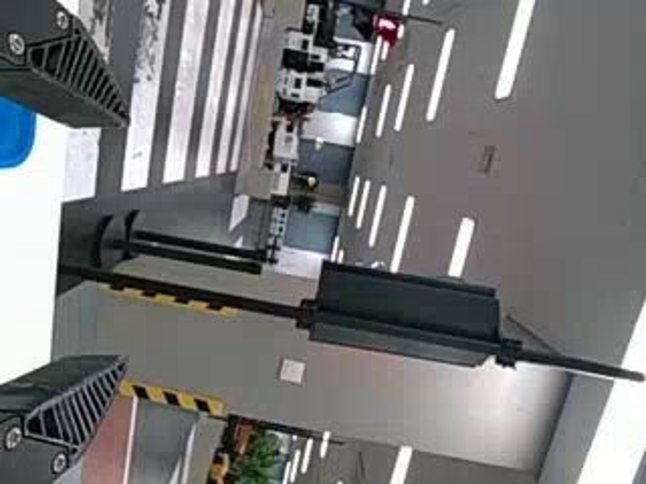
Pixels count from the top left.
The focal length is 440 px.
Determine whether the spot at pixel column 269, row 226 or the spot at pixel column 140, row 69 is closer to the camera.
the spot at pixel column 140, row 69
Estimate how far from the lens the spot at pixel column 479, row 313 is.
roughly 5.6 feet
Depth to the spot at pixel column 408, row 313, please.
roughly 5.5 feet
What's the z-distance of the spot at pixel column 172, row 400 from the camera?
roughly 7.7 feet
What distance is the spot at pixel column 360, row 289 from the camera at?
roughly 5.5 feet
